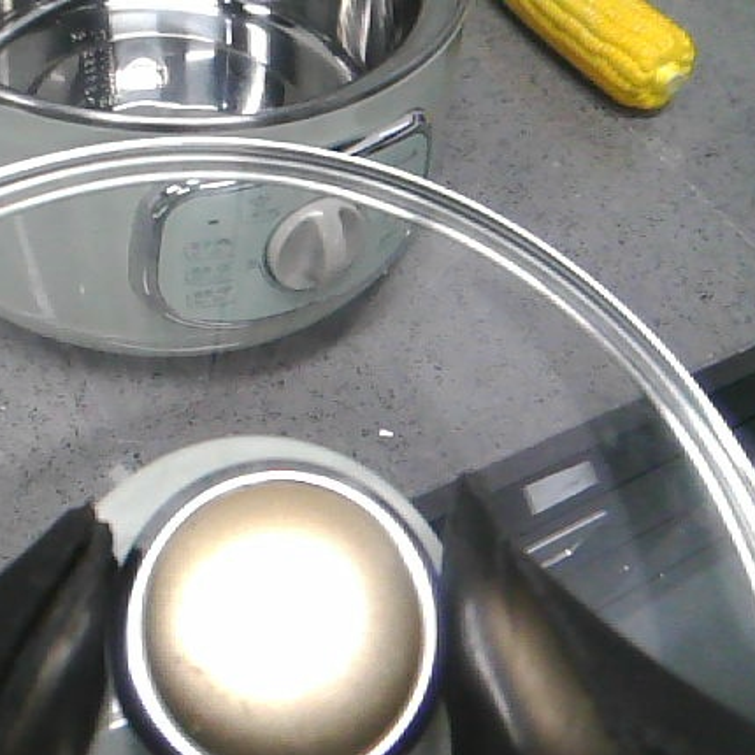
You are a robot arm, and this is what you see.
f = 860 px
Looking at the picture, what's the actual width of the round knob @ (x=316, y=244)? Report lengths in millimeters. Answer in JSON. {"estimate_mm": 37}
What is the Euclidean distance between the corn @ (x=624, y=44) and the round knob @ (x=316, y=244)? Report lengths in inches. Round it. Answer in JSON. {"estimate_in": 12}
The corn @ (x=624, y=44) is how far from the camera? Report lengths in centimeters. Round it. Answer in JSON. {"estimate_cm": 49}
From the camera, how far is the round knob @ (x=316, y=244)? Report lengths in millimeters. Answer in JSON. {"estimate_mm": 302}
